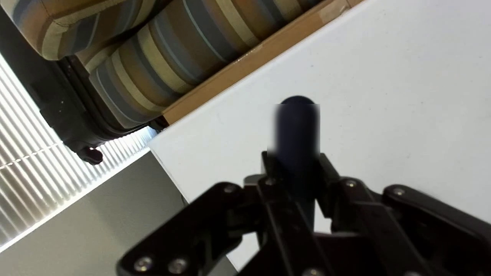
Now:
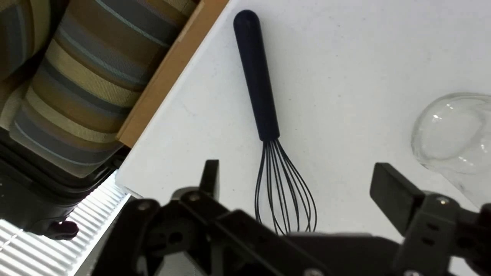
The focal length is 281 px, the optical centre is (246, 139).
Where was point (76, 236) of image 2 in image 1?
[99, 164]
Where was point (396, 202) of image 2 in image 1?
on the gripper
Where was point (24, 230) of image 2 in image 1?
[64, 143]
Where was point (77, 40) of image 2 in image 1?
[163, 34]
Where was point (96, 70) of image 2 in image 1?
[167, 59]
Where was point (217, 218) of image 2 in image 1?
on the gripper
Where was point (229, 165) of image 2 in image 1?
[232, 168]
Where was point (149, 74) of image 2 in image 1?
[203, 77]
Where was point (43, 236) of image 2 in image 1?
[75, 153]
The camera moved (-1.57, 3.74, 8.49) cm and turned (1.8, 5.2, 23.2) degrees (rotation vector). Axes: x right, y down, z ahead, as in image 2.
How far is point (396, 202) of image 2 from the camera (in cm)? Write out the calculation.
Same point in image 1: it moves with the camera, so can't triangulate
Estimated depth ≈ 13.5 cm
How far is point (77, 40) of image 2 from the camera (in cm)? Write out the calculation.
Same point in image 1: (163, 34)
Lens distortion: small
With the camera's turn undone = (163, 34) rotated by (-1.8, -5.2, -23.2) degrees = (102, 87)
Disparity in y = 87 - 40 = 47 px
Pixels from centre = 87 - 139 = -52 px
Depth = (focal length * move down - pixels from centre * move ahead) / disparity = (281 * 3.74 - (-52) * 8.49) / 47 = (1050.94 - (-441.48)) / 47 = 1492.42 / 47 = 31.8 cm
